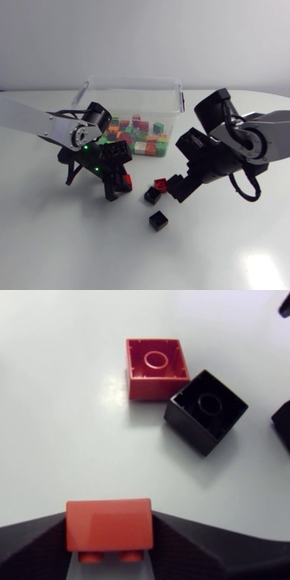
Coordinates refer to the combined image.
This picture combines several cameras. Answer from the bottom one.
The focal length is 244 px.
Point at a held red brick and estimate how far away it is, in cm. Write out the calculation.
Location: (107, 525)
Endpoints: (65, 532), (153, 529)
Span in the image = √((153 - 65)² + (532 - 529)²) = 88 px
Actual span ≈ 3.2 cm
Distance from the camera = focal length × actual span / span in the image = 244 × 3.2 / 88 = 8.9 cm
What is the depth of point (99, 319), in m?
0.170
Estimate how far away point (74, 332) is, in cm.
16.5
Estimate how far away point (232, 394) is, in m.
0.114
